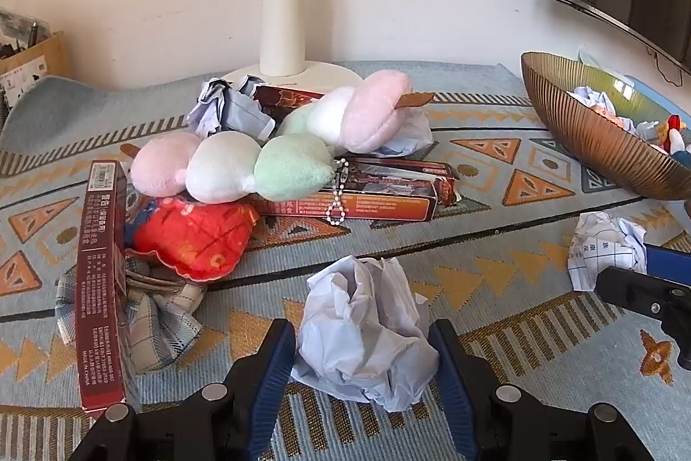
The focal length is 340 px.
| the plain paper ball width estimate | 38 mm |
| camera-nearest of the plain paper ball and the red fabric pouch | the plain paper ball |
